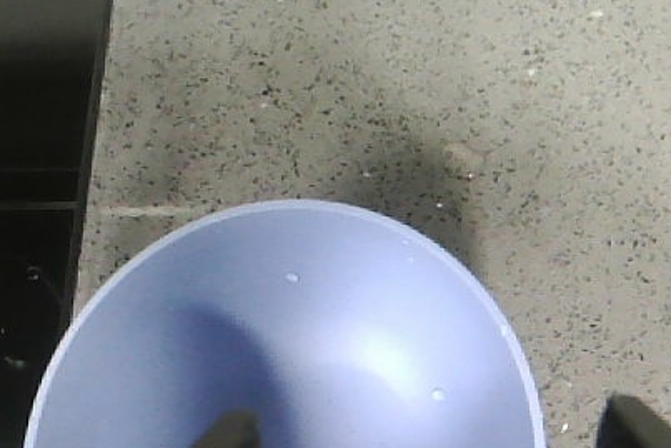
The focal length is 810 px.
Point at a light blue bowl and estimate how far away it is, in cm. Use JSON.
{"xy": [283, 428], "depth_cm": 29.3}
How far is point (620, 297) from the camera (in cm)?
30.2
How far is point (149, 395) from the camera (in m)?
0.28
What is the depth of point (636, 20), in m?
0.33
